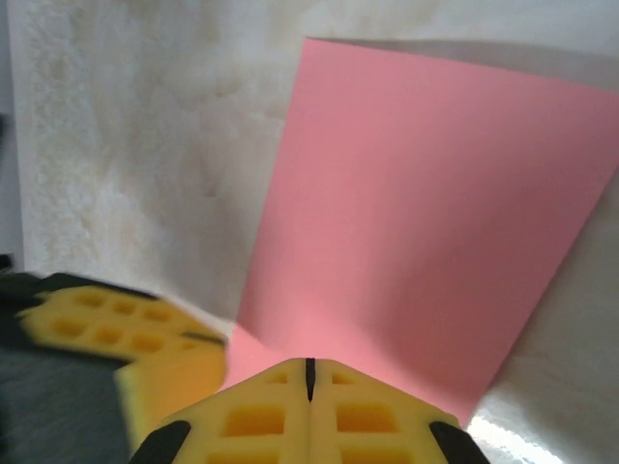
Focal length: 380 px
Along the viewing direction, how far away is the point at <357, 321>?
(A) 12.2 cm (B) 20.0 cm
(A) 12.2 cm
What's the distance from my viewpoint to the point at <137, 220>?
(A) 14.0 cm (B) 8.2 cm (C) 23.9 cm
(C) 23.9 cm
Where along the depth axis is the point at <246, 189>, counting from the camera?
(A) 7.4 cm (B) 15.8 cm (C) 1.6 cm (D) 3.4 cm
(B) 15.8 cm
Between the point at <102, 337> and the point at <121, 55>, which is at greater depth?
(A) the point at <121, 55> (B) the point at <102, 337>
(A) the point at <121, 55>
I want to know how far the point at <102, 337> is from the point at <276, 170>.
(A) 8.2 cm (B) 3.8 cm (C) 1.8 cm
(A) 8.2 cm
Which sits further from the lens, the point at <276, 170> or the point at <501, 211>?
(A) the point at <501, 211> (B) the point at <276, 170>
(B) the point at <276, 170>
